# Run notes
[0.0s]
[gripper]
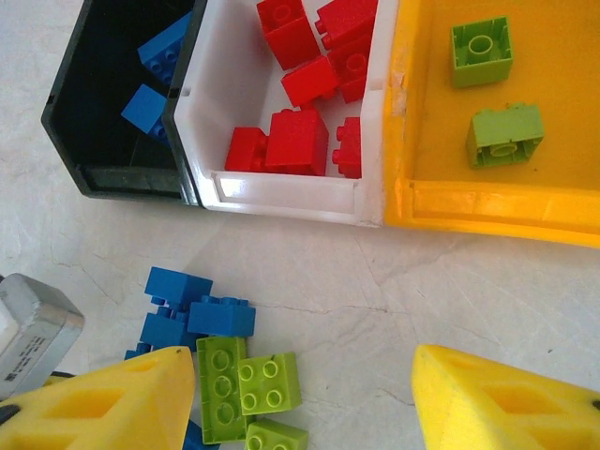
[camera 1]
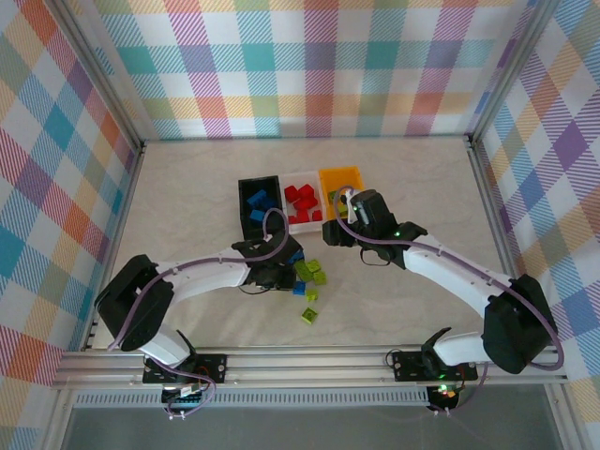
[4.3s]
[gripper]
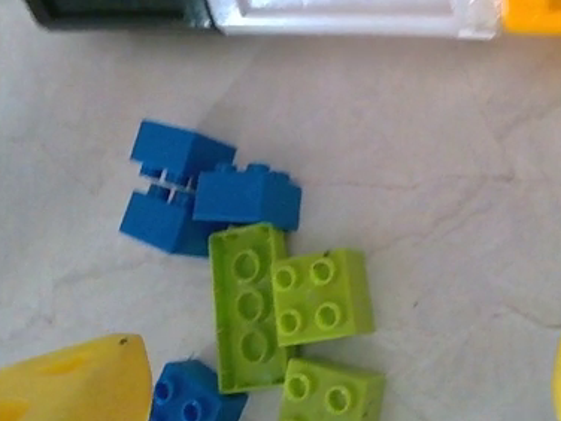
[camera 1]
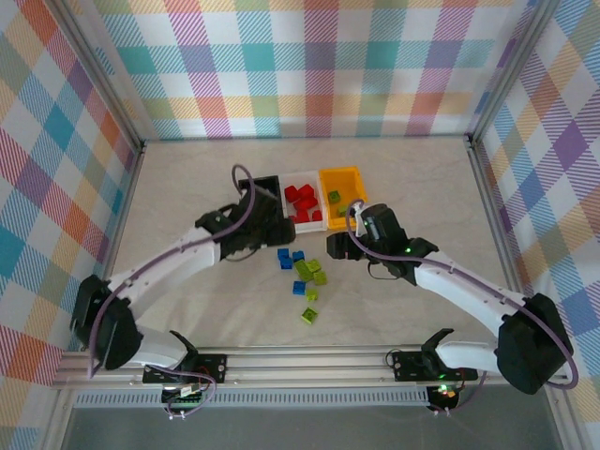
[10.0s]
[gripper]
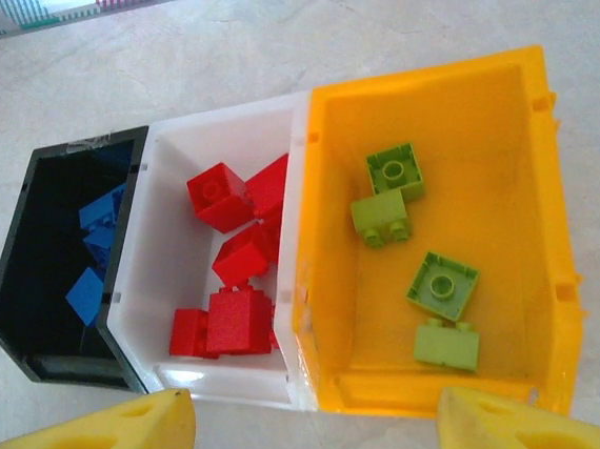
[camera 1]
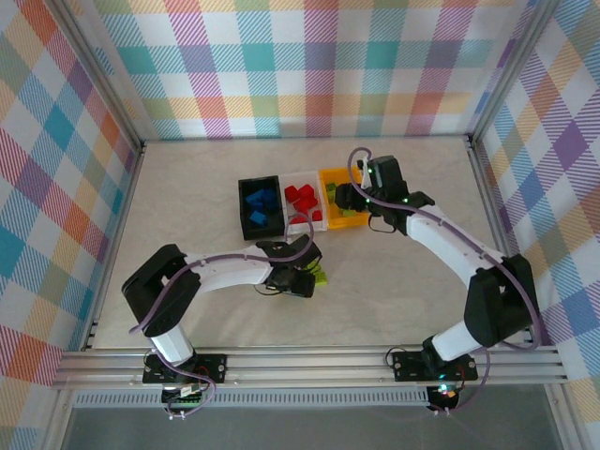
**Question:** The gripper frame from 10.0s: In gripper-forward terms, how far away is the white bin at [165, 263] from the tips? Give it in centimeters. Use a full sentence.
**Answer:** For the fingertips to be even with the white bin at [165, 263], the arm must advance 17.8 centimeters.

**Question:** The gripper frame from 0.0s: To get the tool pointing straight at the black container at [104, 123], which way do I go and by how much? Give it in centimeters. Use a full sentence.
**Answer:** Aligning the claw with the black container at [104, 123] in the gripper's own frame takes 15.7 centimeters left and 1.7 centimeters up.

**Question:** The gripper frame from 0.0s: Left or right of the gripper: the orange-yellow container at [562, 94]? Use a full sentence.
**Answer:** To line up with the orange-yellow container at [562, 94], the gripper must shift right.

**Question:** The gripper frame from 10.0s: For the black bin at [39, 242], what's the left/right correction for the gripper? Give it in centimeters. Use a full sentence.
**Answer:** Measured sideways from the fingers, the position of the black bin at [39, 242] is 21.3 centimeters left.

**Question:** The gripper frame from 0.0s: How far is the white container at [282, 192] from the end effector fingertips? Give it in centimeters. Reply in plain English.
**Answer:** Straight-line range from the fingertips to the white container at [282, 192]: 14.0 centimeters.

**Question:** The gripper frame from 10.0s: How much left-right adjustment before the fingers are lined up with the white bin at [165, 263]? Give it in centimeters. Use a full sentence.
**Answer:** The left-right offset of the white bin at [165, 263] with respect to the end effector is 9.8 centimeters left.

